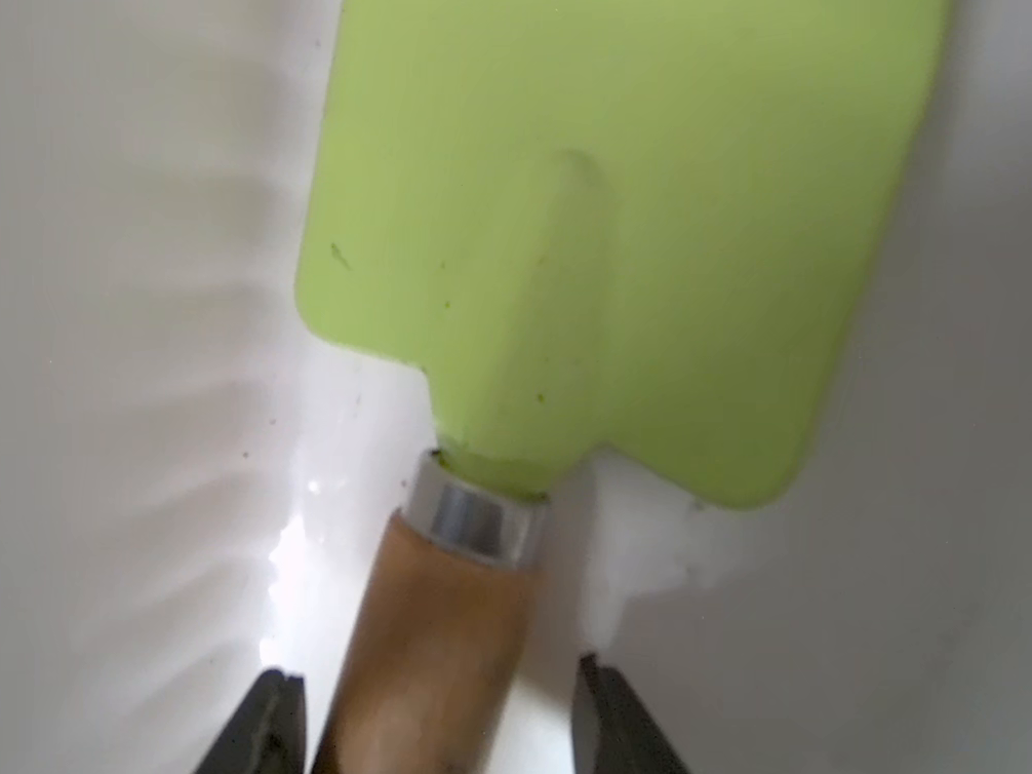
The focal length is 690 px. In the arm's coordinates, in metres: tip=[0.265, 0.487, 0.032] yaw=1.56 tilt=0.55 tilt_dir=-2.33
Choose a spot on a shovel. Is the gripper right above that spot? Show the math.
Shovel: at (643, 27)
Spot straight below the gripper: (432, 703)
Offset right in the picture ≈ 0.024 m
Offset up in the picture ≈ 0.082 m
Picture right, in the arm's axes = (cos(yaw), sin(yaw)) = (cos(1.56), sin(1.56)) = (0.011, 1.000)
Picture up, in the arm's axes = (-sin(yaw), cos(yaw)) = (-1.000, 0.011)
Move = offset right × picture right + offset up × picture up = 0.024 × (0.011, 1.000) + 0.082 × (-1.000, 0.011) = (-0.082, 0.025) m
New position = tip + move = (0.265, 0.487) + (-0.082, 0.025) = (0.183, 0.512) m
Length of the move = √((-0.082)² + 0.025²) = 0.086 m
Lined up (within 0.02 m)? 0.086 ≥ 0.02, so no
